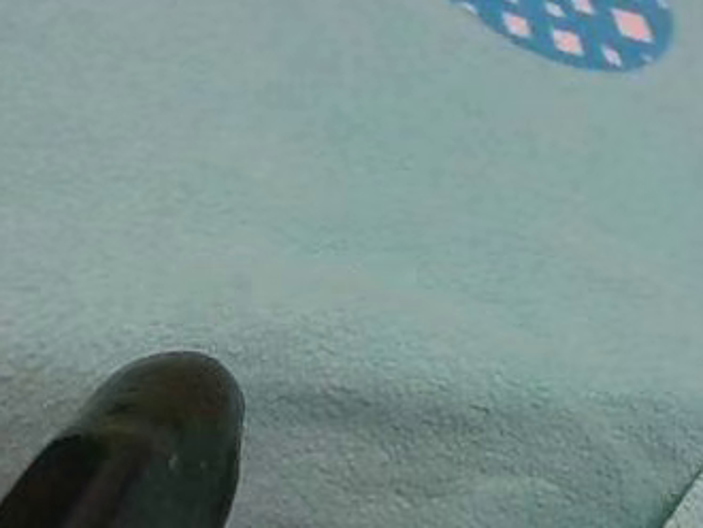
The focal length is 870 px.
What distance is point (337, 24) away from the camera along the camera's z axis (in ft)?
0.923

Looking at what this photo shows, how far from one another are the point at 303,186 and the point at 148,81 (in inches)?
1.86

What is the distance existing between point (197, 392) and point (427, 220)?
0.155 metres

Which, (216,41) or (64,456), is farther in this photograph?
(216,41)

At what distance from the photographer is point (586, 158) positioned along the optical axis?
11.21 inches

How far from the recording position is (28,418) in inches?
7.10

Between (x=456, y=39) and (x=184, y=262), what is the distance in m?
0.141

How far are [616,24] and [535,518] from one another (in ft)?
0.704

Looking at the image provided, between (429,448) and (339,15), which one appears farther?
(339,15)

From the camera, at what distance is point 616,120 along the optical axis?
1.001 ft

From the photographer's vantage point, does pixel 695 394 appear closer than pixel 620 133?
Yes

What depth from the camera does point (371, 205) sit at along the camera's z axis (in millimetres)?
238

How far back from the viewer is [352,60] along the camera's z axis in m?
0.273

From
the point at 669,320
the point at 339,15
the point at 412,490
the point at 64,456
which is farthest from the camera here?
the point at 339,15

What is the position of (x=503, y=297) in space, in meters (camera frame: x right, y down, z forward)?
(0.041, 0.009, 0.233)

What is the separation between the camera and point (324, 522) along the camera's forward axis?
20.3 centimetres

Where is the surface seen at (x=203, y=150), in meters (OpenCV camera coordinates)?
(-0.036, -0.028, 0.229)

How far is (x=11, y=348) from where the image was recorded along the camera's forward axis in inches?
7.12

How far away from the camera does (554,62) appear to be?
313mm

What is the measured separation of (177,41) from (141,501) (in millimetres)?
197

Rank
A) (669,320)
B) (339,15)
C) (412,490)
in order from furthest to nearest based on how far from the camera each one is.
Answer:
1. (339,15)
2. (669,320)
3. (412,490)

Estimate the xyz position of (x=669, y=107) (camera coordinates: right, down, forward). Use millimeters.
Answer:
(120, -59, 323)

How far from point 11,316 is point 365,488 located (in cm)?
8.4
